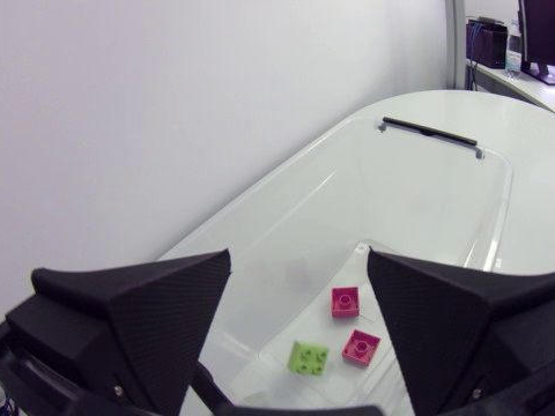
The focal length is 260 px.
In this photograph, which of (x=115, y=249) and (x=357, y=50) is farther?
(x=357, y=50)

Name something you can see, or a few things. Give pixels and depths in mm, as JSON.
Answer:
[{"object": "green brick", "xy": [309, 357], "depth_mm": 242}, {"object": "pink bricks", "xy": [345, 303], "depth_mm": 291}]

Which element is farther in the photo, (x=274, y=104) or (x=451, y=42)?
(x=451, y=42)

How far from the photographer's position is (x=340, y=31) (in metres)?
0.546

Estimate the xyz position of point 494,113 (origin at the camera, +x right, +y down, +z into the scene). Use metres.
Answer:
(0.624, -0.263, 0.529)

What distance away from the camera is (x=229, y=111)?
17.92 inches

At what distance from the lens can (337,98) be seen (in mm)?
631

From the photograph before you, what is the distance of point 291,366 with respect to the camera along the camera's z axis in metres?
0.239

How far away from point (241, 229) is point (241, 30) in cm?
38.6

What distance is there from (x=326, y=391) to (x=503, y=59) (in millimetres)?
1474

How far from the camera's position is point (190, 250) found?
7.42 inches

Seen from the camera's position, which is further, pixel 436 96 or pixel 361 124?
pixel 436 96

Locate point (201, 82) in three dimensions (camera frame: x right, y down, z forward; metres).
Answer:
(-0.132, -0.210, 0.396)

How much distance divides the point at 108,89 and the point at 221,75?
0.201 meters

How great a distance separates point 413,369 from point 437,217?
0.248m

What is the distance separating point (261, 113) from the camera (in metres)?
0.503

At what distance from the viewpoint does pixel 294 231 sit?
261 mm

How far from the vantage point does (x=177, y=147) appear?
41.4 cm
